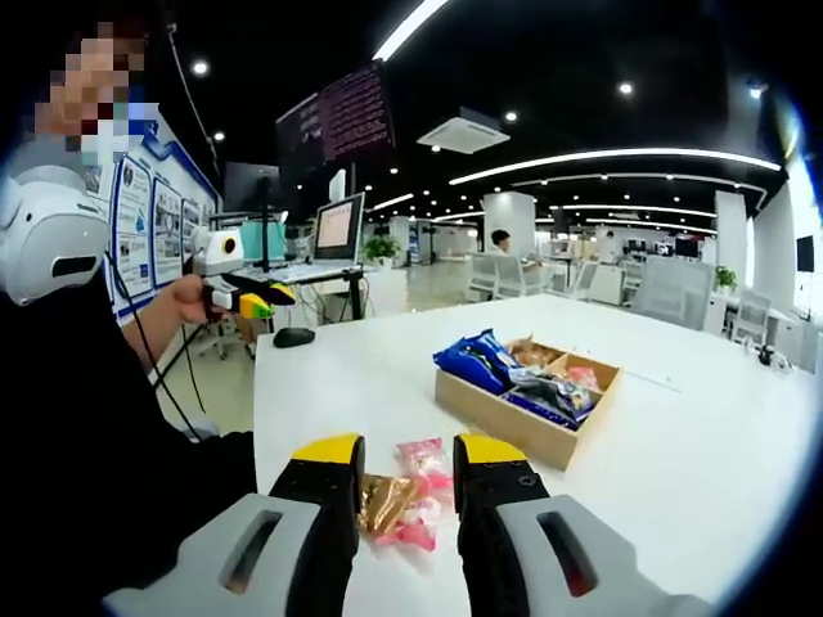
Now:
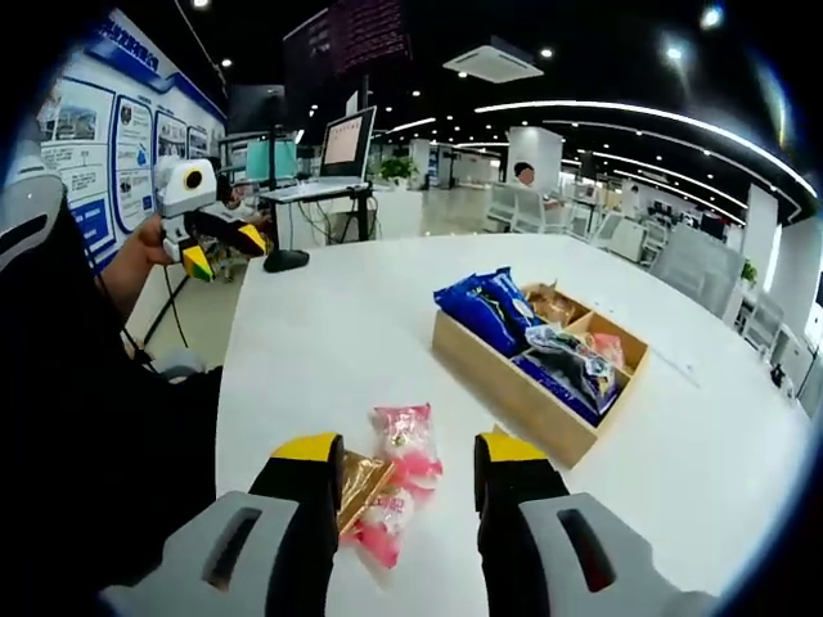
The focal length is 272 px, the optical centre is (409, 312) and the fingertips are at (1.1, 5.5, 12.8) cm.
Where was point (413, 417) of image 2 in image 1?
[430, 447]
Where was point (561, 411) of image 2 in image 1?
[545, 426]
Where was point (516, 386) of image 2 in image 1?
[507, 416]
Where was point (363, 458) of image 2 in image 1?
[392, 478]
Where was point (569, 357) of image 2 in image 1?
[545, 386]
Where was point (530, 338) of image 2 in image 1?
[513, 378]
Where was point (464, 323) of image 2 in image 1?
[460, 375]
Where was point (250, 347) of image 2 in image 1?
[272, 411]
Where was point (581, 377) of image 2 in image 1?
[557, 397]
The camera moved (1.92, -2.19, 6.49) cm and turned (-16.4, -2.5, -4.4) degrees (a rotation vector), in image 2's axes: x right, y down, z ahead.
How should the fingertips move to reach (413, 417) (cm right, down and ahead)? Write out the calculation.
In image 1: (430, 447)
Lens distortion: too large to triangulate
Depth ≈ 19.5 cm
Right of the camera ≈ 0.3 cm
Down from the camera ≈ 8.0 cm
Offset = (right, down, depth) - fingertips = (0.3, 8.0, 19.5) - (1.1, 5.5, 12.8) = (-0.8, 2.5, 6.7) cm
Between the fingers? no
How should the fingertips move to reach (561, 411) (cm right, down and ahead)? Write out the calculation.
In image 1: (545, 426)
Lens distortion: too large to triangulate
Depth ≈ 17.2 cm
Right of the camera ≈ 11.5 cm
Down from the camera ≈ 7.5 cm
Offset = (right, down, depth) - fingertips = (11.5, 7.5, 17.2) - (1.1, 5.5, 12.8) = (10.4, 2.0, 4.4) cm
Between the fingers? no
